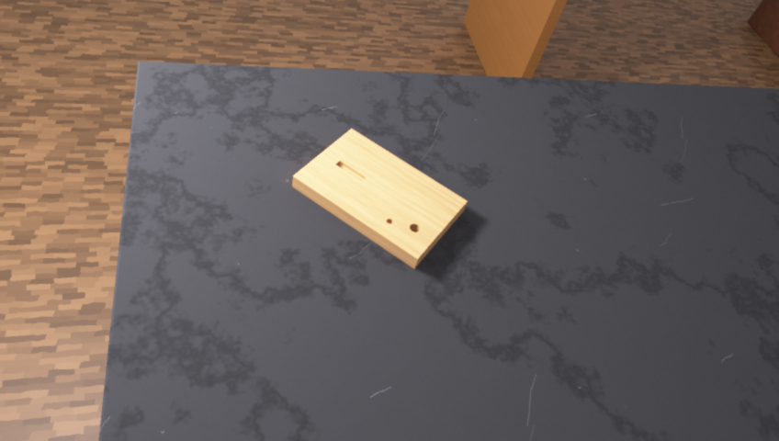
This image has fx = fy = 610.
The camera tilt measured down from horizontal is 49 deg.
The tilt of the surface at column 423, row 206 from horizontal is 0 deg.
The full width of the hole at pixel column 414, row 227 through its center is 9mm.
